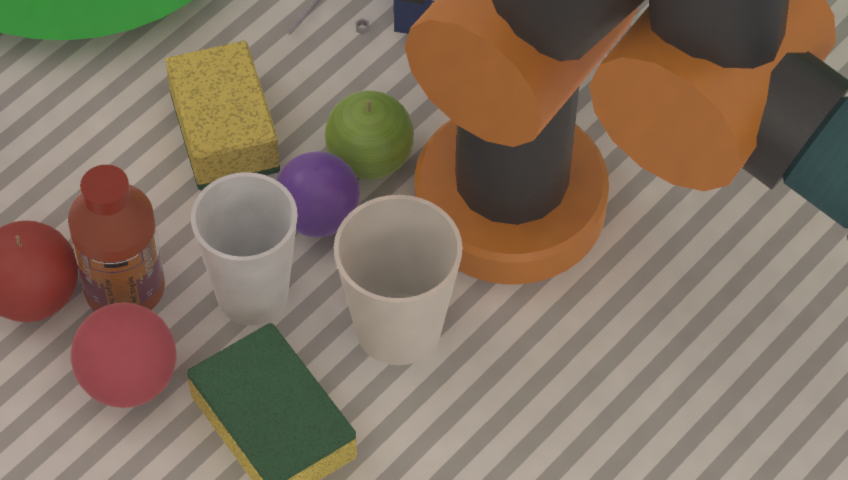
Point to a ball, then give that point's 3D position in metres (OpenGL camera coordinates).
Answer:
[320,191], at (-0.068, 0.032, -1.474)

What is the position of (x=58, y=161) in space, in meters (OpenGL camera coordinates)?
(-0.252, 0.054, -1.551)

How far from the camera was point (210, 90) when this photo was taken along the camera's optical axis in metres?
1.536

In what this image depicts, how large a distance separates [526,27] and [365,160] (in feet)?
0.790

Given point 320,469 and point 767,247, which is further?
point 767,247

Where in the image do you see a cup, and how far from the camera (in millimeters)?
[398,266], 1469 millimeters

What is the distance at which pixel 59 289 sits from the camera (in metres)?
1.446

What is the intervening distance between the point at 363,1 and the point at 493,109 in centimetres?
30.7

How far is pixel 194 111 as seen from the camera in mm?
1526

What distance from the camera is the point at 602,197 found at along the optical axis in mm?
1496

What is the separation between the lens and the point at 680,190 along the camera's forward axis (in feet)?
5.057

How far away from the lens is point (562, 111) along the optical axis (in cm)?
139.8

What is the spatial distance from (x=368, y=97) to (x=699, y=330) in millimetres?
271

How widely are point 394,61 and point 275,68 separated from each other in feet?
0.278

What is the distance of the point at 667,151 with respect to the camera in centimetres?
127.8

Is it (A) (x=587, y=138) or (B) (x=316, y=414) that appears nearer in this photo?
(B) (x=316, y=414)

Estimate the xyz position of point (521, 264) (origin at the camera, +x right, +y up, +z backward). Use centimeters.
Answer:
(6.4, -1.6, -147.3)

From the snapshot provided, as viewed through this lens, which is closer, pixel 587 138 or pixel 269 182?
pixel 269 182

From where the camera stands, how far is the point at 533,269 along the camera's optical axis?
148.1 centimetres
